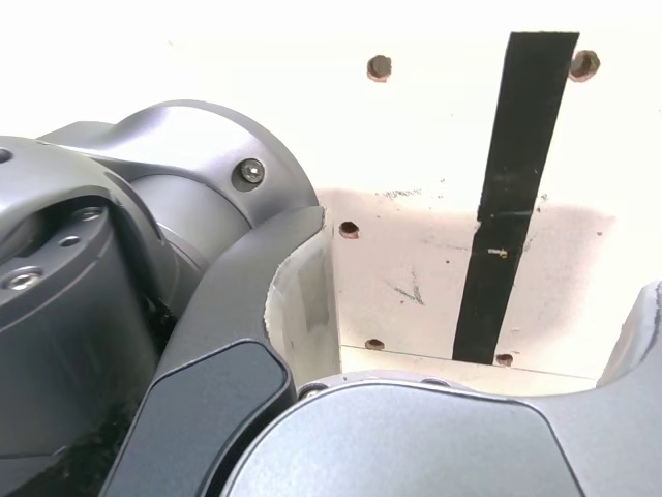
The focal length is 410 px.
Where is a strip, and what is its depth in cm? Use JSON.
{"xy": [539, 57], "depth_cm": 12.7}
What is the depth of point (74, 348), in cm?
7.9
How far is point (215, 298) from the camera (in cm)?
8.4
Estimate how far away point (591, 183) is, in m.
0.14
